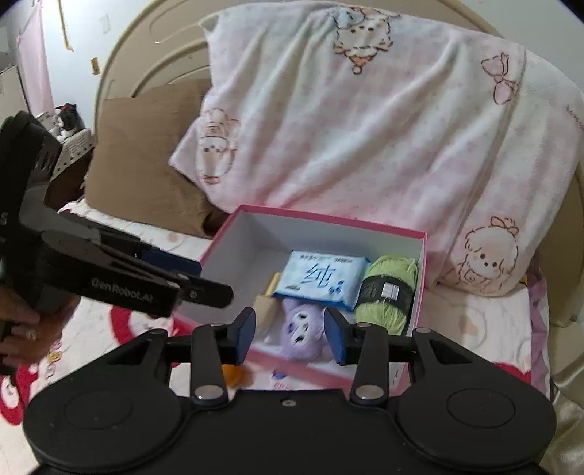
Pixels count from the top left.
Estimate the distance from the camera to pixel <158, 35>. Use centimetres. Digits only.
47.5
I need to know which of the green yarn ball located at <389, 292> and the pink box located at <226, 234> is farther from the camera.
pink box
Along the viewing direction, how far away is the purple plush toy located at <303, 325>? Use centimetres. Digits only.
35.0
Can you see whether the gold cap located at <266, 303> or the brown pillow located at <146, 161> is farther from the camera?
brown pillow
By what amount is the blue wet wipes pack located at <321, 277> deeper than pixel <140, 299>? Use centimetres. Digits only.
25.5
please estimate depth for the pink checked blanket located at <365, 128>
Use centimetres. Digits only.
33.2
how much behind pixel <403, 221> is pixel <115, 49>
Use centimetres. Digits only.
18.1
